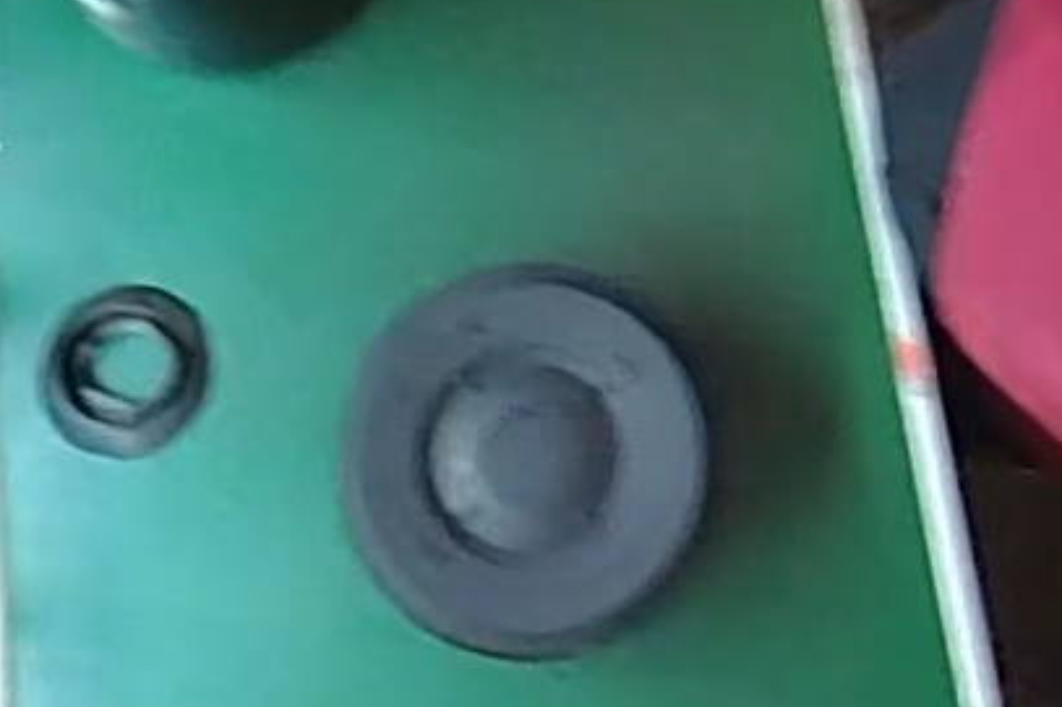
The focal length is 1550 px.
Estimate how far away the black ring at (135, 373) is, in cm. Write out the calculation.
Edges: (124, 285), (124, 460)
Physical span ≈ 6.5 cm
Span in pixels = 460 - 285 = 175 px
Depth = focal length × physical span / span in pixels = 1550 × 6.5 / 175 = 57.6 cm
